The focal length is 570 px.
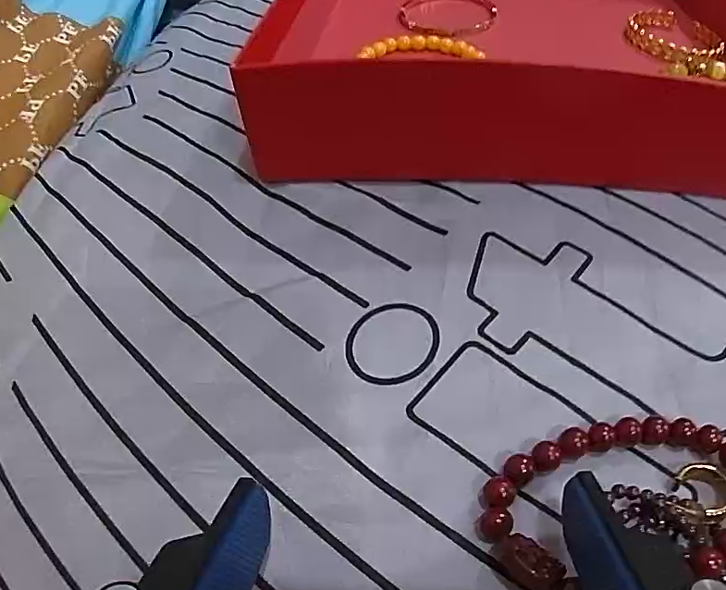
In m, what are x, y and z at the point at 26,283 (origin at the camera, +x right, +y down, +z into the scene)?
(-0.124, -0.006, 0.184)

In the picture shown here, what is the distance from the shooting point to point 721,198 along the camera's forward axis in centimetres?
18.1

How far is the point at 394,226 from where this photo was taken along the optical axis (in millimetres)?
184

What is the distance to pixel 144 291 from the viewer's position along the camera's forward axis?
17.5 centimetres

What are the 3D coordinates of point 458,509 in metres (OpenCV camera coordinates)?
(0.022, 0.049, 0.124)

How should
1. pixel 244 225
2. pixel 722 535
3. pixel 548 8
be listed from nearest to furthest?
pixel 722 535 → pixel 244 225 → pixel 548 8

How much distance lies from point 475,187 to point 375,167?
36 mm

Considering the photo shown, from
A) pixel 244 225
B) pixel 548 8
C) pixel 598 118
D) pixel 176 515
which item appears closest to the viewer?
pixel 176 515

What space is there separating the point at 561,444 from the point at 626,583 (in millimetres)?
55

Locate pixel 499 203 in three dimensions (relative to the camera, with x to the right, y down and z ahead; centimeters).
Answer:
(4.6, -3.1, 18.7)

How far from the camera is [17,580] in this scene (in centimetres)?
11.6

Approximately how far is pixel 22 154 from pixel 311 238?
0.180 metres

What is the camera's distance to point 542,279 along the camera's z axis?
16.4cm

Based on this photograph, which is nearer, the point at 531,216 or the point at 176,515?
the point at 176,515

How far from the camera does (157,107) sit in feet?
0.819

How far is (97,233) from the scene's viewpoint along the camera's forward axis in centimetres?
19.6

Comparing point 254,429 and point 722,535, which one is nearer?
point 722,535

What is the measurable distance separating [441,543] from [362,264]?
8.8 centimetres

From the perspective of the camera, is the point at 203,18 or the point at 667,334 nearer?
the point at 667,334

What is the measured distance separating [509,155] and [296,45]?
0.114 m

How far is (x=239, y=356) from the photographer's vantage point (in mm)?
156

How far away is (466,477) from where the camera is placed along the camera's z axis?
0.421 ft

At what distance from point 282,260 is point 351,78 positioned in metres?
0.061
